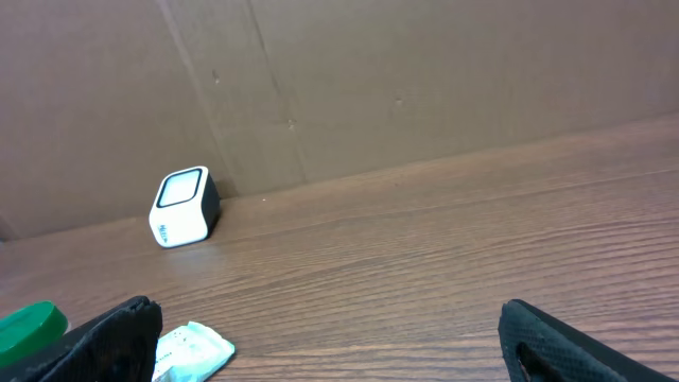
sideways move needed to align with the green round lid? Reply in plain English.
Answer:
10.9 inches left, approximately.
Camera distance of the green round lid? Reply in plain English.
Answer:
About 12.2 inches from the camera.
